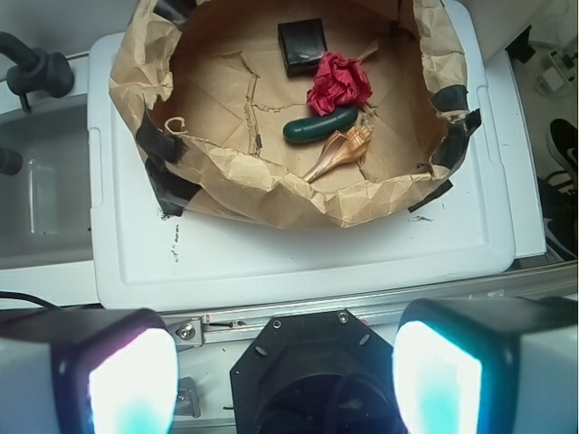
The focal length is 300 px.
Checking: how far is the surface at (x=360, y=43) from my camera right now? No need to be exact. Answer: Its depth is about 29 centimeters.
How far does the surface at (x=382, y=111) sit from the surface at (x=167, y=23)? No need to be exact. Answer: Just about 20 centimeters.
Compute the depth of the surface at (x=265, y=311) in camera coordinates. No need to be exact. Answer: It's about 29 centimeters away.
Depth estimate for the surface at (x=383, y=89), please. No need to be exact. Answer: 29 centimeters.
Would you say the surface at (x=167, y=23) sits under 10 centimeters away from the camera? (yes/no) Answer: no
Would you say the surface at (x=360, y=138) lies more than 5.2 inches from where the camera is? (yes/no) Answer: yes
